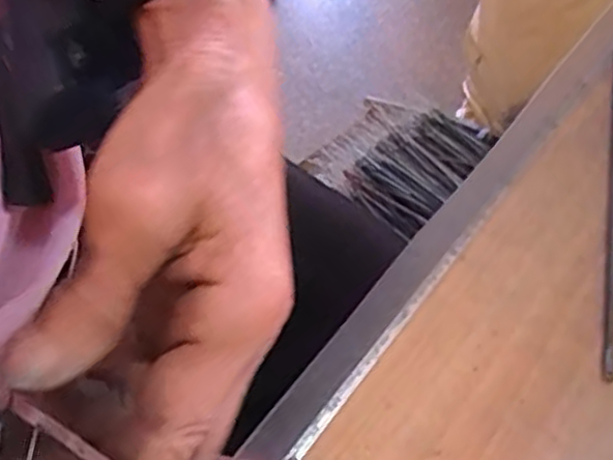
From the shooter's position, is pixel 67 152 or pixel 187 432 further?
pixel 67 152

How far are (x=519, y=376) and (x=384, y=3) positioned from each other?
4.508ft

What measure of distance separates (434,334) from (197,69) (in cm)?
11.6

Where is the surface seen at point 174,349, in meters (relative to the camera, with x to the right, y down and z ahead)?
(-0.034, 0.031, 0.192)

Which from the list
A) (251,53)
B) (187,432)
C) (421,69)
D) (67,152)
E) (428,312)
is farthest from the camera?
(421,69)

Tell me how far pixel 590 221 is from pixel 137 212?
0.170 m

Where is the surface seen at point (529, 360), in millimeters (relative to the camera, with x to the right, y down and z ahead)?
(73, 43, 238)

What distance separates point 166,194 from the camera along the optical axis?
195mm

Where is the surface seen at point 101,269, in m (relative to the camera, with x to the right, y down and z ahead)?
(-0.055, 0.011, 0.199)

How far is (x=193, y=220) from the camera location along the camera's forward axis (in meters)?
0.199

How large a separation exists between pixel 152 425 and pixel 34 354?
0.038m

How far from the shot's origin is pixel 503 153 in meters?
0.297

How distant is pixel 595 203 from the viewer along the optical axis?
276mm

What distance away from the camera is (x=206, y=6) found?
0.238m

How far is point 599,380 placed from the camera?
23.4 cm

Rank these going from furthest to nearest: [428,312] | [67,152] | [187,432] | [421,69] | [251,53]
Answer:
[421,69]
[67,152]
[428,312]
[251,53]
[187,432]

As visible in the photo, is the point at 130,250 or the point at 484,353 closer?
the point at 130,250

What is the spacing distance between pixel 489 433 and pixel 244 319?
89 mm

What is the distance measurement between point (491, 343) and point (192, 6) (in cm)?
15.0

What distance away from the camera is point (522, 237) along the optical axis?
0.882 ft

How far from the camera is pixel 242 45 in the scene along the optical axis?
0.744 feet

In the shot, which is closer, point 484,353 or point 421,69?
point 484,353

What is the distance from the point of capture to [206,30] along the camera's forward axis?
229 mm
